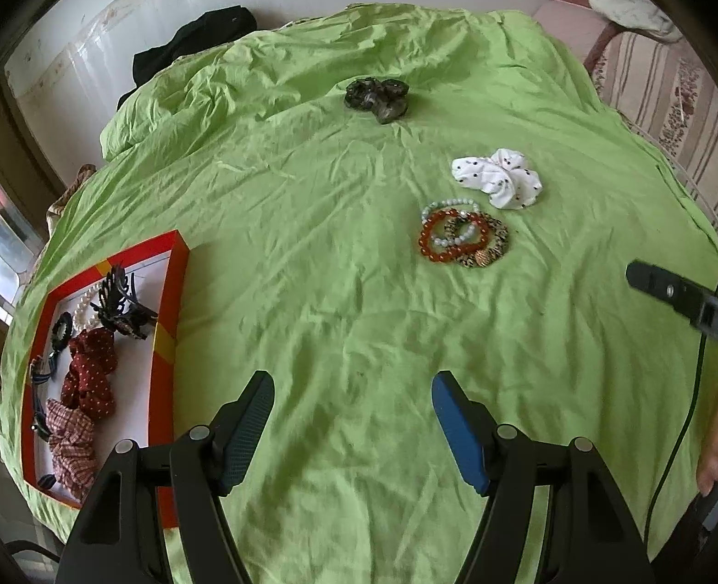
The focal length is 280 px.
the white dotted scrunchie at (497, 177) camera depth - 21.4 cm
distance from camera to pixel (216, 480) - 5.6 cm
nearer the camera, the dark scrunchie at (378, 98) or the red-rimmed tray at (173, 289) - the red-rimmed tray
